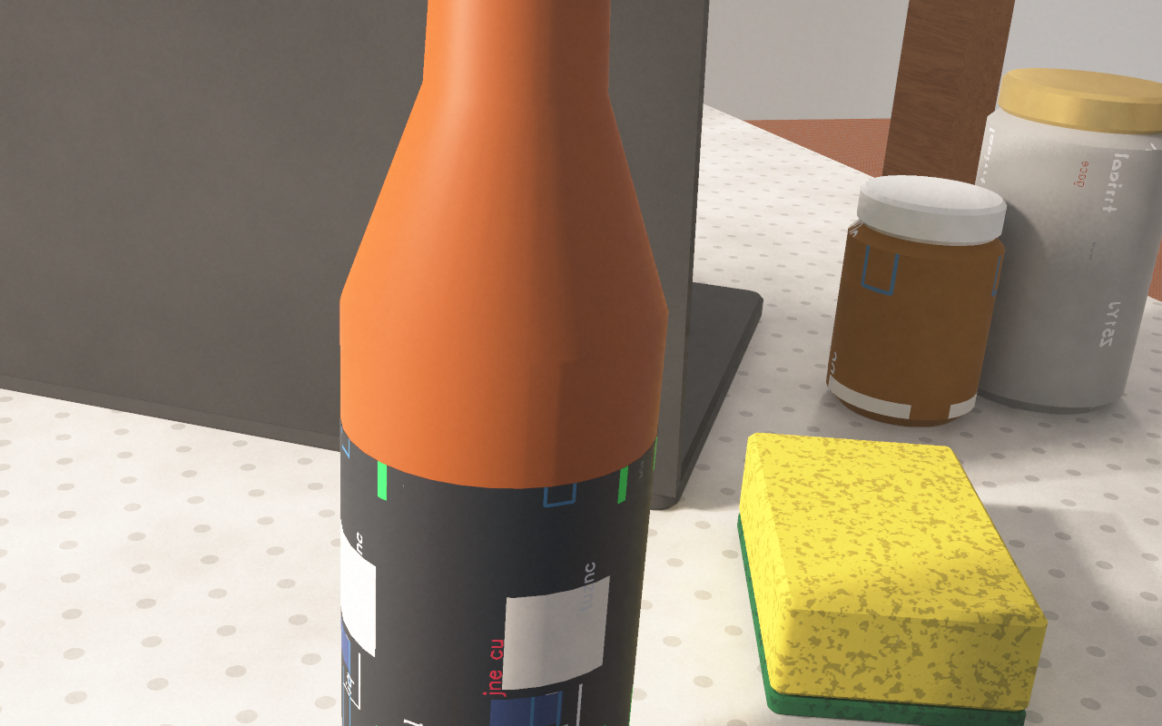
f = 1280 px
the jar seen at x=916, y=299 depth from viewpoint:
51.3 centimeters.
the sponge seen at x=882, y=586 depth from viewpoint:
34.6 centimeters.
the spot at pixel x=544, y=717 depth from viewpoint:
23.6 centimeters.
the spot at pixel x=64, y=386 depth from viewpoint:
50.3 centimeters.
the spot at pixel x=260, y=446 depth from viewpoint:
48.2 centimeters.
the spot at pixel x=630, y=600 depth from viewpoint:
24.3 centimeters.
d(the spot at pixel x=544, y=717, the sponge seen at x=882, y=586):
14.2 centimeters.
